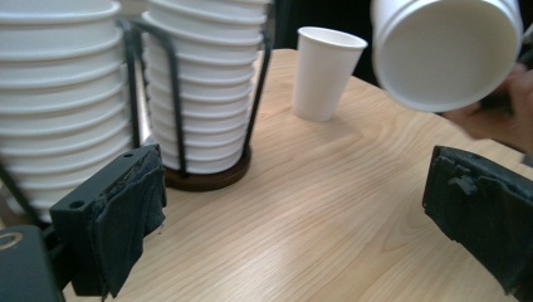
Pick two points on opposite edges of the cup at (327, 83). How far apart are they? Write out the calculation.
Physical size ≈ 12.5 cm
Edge pixels: (324, 119), (333, 30)
Apparent size = √((333 - 324)² + (119 - 30)²) = 89 px
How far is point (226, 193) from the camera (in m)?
0.246
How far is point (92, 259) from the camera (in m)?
0.060
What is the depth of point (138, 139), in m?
0.189
